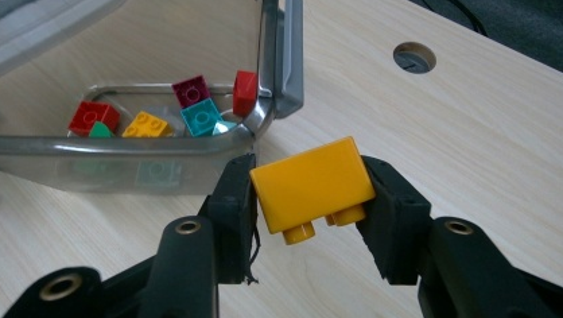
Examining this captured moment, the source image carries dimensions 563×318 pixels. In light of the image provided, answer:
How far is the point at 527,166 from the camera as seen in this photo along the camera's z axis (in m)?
0.285

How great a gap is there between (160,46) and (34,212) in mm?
219

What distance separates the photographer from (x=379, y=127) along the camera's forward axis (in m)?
0.304

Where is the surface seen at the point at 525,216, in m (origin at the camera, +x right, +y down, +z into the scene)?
(0.222, 0.052, 0.264)

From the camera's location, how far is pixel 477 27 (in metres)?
1.265

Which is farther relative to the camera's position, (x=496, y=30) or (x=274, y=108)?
(x=496, y=30)

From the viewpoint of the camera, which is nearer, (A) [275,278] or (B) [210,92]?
(A) [275,278]

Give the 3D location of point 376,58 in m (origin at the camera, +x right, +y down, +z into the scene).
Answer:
(0.112, -0.118, 0.344)

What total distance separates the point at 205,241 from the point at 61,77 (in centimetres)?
37.7

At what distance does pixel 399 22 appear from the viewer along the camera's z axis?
0.370m

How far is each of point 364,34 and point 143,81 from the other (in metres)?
0.268

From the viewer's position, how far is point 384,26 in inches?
14.45

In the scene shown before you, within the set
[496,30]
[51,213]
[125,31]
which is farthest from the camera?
[496,30]

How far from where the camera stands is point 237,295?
23.7cm

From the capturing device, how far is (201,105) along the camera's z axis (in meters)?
0.285

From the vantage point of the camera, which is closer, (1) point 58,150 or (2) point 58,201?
(1) point 58,150

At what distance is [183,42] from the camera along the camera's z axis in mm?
352

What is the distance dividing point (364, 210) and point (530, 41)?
162.8cm

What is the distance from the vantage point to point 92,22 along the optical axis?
1.209 ft

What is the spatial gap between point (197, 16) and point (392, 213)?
0.379 metres

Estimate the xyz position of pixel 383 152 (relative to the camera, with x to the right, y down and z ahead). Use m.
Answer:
(0.101, -0.006, 0.292)

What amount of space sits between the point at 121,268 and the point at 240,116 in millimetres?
174

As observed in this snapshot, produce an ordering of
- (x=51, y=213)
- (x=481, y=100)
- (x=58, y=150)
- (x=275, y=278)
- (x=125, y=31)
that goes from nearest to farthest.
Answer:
(x=58, y=150) < (x=275, y=278) < (x=51, y=213) < (x=481, y=100) < (x=125, y=31)
